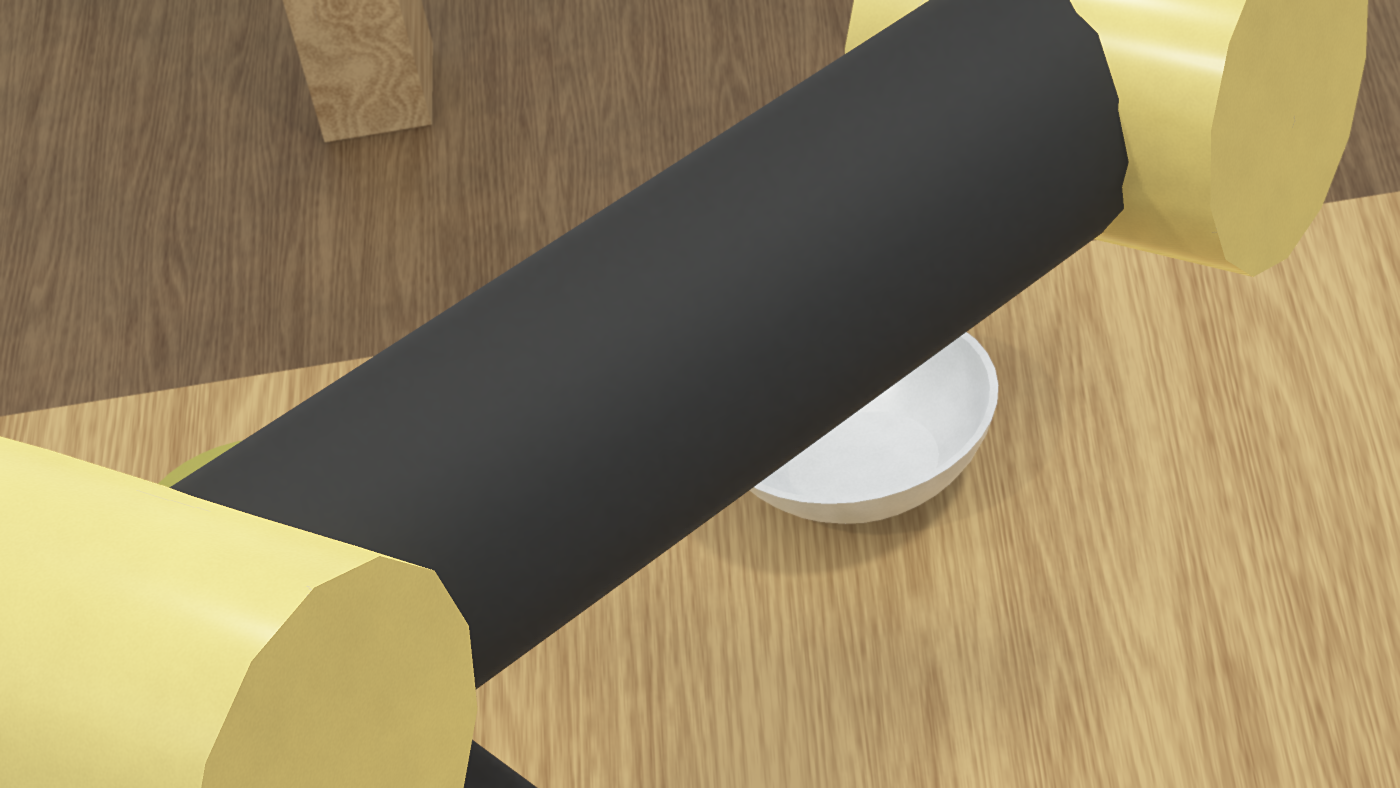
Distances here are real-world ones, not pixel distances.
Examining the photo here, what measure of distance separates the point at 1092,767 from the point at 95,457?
44.0cm

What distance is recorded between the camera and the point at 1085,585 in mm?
1360

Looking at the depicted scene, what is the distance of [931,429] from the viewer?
1.43 meters

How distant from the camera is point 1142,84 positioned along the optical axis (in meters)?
0.96

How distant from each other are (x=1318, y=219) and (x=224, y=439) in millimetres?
437

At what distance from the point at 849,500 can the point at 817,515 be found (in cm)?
1.8

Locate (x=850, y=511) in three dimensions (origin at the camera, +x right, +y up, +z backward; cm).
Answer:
(5.4, -4.2, -136.8)

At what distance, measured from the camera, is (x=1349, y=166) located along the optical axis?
248.4cm

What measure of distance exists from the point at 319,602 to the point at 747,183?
187 millimetres

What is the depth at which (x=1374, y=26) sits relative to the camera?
2.59 metres

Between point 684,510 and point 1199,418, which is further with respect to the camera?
point 1199,418

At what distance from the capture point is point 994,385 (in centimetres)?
139.6

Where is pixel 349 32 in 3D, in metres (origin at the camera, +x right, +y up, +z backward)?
(-0.241, 0.249, -2.630)

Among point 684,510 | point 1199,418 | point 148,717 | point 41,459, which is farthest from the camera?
point 1199,418

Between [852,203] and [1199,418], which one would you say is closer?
[852,203]

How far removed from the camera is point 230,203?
266.1 centimetres

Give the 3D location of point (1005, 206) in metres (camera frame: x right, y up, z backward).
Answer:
(0.075, 0.046, -0.935)

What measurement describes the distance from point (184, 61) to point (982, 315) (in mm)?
1915

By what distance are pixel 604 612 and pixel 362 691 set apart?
0.61 m

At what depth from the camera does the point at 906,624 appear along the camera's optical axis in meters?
1.36

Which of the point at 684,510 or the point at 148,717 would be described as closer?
the point at 148,717

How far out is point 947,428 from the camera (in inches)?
56.00

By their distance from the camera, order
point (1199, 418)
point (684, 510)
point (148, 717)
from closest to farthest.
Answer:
point (148, 717) → point (684, 510) → point (1199, 418)
